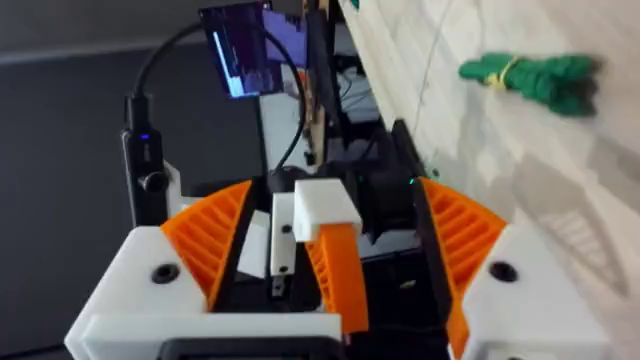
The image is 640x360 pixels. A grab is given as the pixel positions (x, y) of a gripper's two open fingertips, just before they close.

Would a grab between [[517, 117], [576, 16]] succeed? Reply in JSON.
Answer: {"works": true}

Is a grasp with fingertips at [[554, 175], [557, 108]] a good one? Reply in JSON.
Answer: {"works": false, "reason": "finger_hits_object"}

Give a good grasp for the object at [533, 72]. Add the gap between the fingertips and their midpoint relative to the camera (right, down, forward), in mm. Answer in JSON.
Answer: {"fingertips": [[523, 104], [529, 39]], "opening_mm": 43, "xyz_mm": [135, -68, 245]}

